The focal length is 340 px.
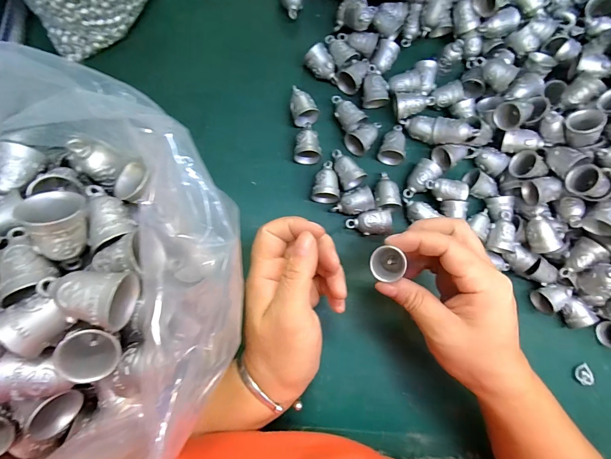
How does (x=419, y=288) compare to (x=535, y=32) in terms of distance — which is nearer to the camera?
(x=419, y=288)

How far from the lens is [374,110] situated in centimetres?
33.1

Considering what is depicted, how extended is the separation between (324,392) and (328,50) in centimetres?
31.3

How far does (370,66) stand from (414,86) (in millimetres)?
46

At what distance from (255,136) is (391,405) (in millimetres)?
271

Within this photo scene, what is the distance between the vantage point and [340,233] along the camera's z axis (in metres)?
0.312

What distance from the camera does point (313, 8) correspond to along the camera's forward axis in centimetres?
34.0

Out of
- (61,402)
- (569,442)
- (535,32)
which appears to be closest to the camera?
(61,402)

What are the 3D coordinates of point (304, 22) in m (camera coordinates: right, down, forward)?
(-0.001, -0.207, 0.336)

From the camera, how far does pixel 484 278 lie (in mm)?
212

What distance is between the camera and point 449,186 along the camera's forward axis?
30.4cm

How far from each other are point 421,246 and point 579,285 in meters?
0.187

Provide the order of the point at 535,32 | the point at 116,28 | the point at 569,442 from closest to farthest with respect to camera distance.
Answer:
the point at 569,442, the point at 116,28, the point at 535,32

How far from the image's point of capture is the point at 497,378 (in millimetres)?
214

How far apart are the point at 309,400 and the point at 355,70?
0.299 m

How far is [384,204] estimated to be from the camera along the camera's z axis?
11.84 inches

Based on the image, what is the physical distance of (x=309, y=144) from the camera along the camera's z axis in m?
0.302

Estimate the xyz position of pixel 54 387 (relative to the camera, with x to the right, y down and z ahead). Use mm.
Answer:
(-113, 71, 152)

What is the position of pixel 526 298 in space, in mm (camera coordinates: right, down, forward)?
(210, 66, 320)

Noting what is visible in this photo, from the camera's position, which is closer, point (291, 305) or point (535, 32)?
point (291, 305)

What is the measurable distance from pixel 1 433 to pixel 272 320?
5.71 inches

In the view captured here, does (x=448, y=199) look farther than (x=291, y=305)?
Yes

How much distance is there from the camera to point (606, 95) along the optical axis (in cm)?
28.7
